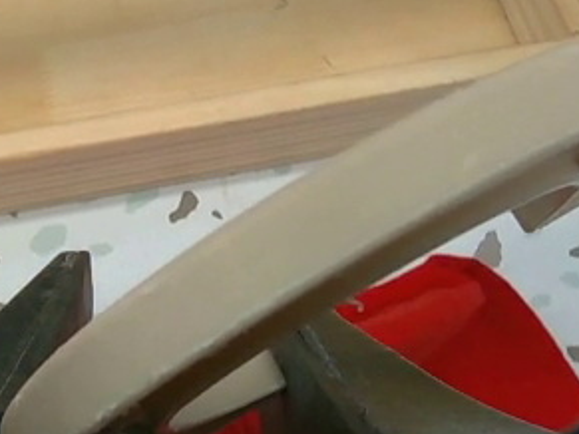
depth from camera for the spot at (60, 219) It's roughly 38.6 centimetres from the lens.
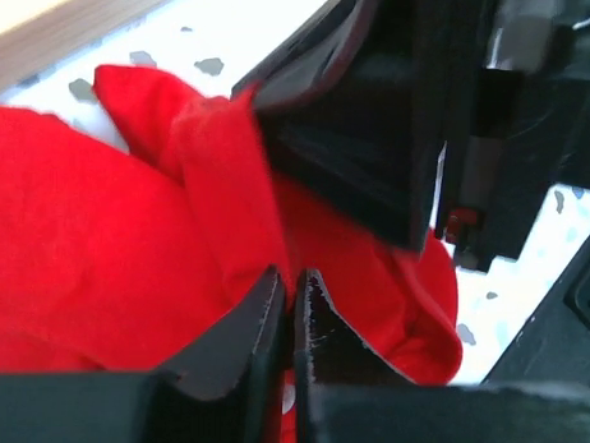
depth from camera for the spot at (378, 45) It's roughly 10.2 centimetres from the lens.
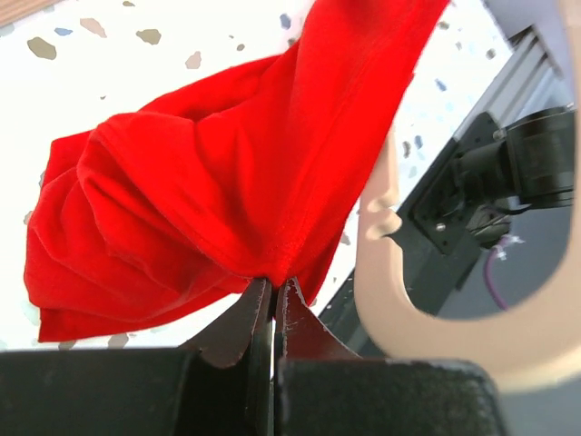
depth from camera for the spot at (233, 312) It's roughly 9.7 centimetres from the lens.
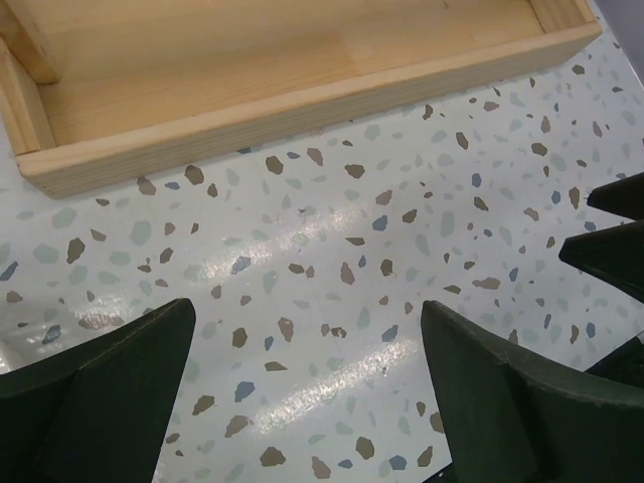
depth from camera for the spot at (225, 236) It's roughly 33.7 centimetres from the lens.
